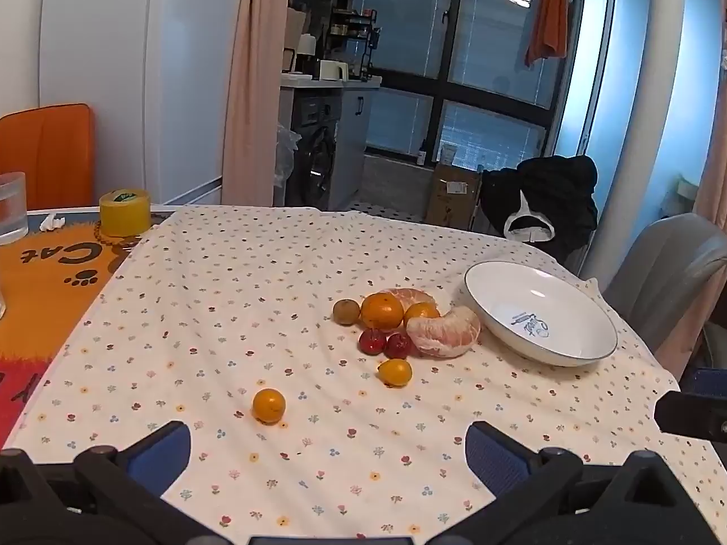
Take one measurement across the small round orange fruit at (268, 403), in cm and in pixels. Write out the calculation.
True span ≈ 2.6 cm
Endpoints: (268, 388), (268, 423)
Span in the image = 423 − 388 = 35 px
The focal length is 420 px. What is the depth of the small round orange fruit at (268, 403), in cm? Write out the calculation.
Distance from the camera = focal length × true span / span in the image = 420 × 2.6 / 35 = 31.2 cm
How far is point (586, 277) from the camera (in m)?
1.328
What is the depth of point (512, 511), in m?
0.068
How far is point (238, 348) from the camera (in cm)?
37.9
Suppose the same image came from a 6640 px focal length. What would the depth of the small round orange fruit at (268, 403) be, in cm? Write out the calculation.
Distance from the camera = focal length × true span / span in the image = 6640 × 2.6 / 35 = 493.3 cm
